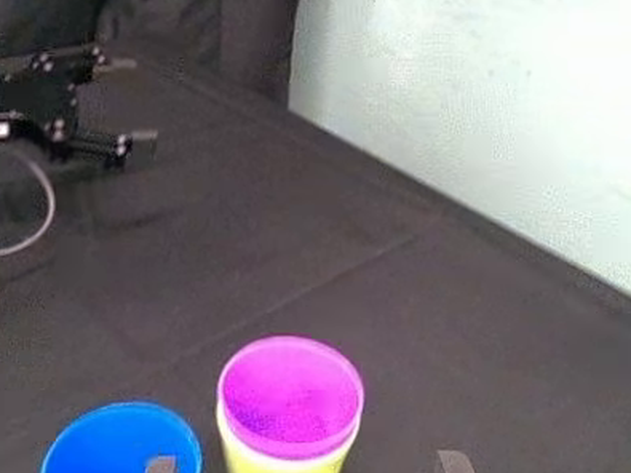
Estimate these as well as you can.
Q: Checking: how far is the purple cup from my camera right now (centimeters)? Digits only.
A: 31.0
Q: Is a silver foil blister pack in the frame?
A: no
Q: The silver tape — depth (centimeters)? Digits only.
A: no silver tape in this image
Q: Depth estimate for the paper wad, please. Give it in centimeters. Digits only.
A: no paper wad in this image
